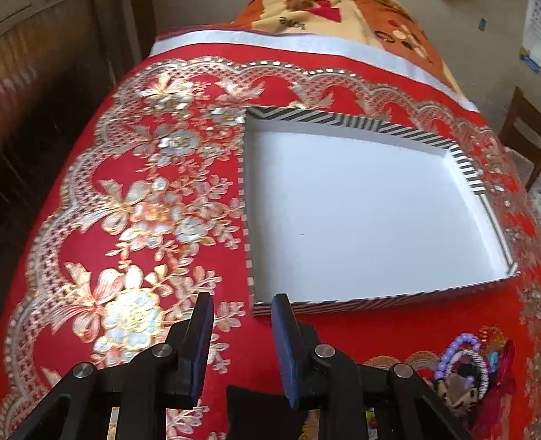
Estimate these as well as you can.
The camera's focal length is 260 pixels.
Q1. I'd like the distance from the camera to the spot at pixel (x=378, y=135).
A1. 32.9 centimetres

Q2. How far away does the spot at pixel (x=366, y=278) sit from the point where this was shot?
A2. 22.4 centimetres

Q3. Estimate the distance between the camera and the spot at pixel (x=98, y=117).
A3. 31.3 centimetres

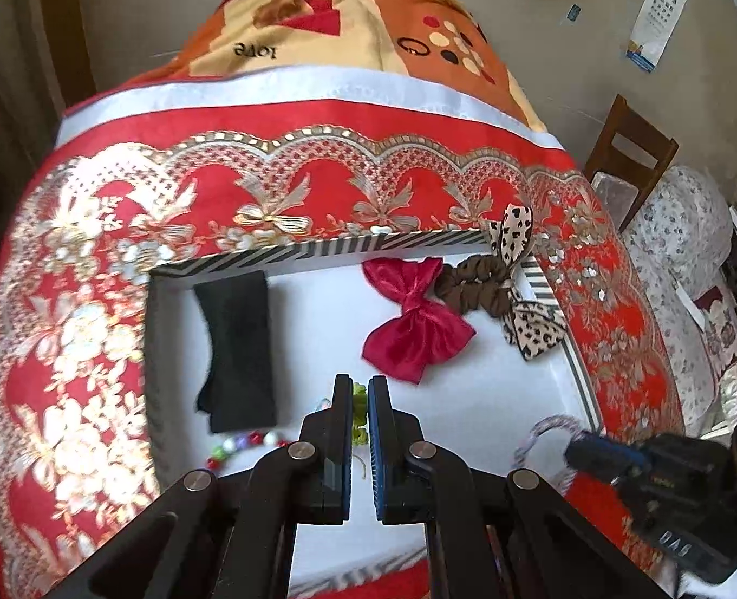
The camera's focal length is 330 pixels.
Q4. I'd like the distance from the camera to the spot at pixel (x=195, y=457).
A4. 17.8 centimetres

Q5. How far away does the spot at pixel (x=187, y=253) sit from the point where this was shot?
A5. 25.1 centimetres

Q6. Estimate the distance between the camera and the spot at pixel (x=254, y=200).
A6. 28.3 centimetres

